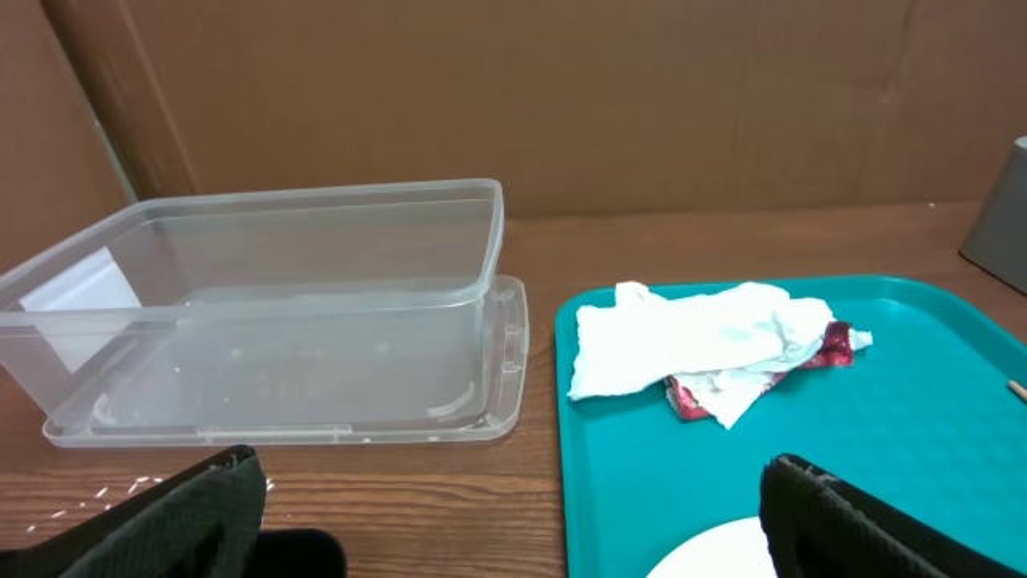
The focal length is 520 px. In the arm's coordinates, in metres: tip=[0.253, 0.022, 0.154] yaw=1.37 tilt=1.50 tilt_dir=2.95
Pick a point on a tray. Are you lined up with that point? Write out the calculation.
Tray: pixel (907, 423)
Spot straight below the gripper: below the image
Error right in the image ≈ 0.221 m
Error up in the image ≈ 0.158 m
Image right, in the arm's axes = (cos(yaw), sin(yaw)) = (cos(1.37), sin(1.37)) = (0.199, 0.980)
Image up, in the arm's axes = (-sin(yaw), cos(yaw)) = (-0.980, 0.199)
Move = error right × image right + error up × image up = 0.221 × (0.199, 0.980) + 0.158 × (-0.980, 0.199) = (-0.111, 0.248) m
Target = tip + move = (0.253, 0.022) + (-0.111, 0.248) = (0.142, 0.270) m
Length of the move = √((-0.111)² + 0.248²) = 0.272 m
Lined up (within 0.02 m)? 0.272 ≥ 0.02, so no
